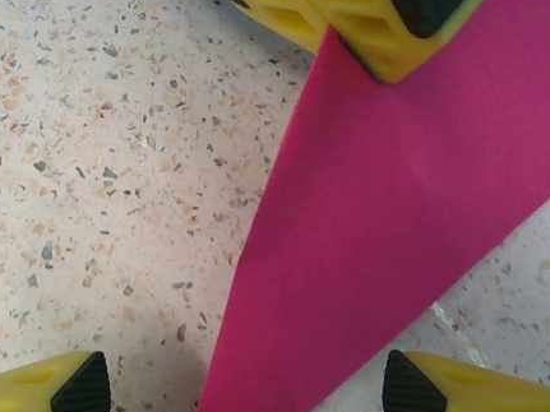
> How much does the wrist need to advance for the fingertips to be even with the paper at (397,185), in centimeters? Answer in JSON.
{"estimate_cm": 5.4}
> The paper sideways from the fingers: how far, in centimeters? Answer in JSON. Positive means right.
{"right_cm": 4.1}
> Along the hand's up/down axis, how far is the paper from the gripper's pointing line, in centimeters? Answer in JSON. Use signs: + is up.
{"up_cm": 1.4}
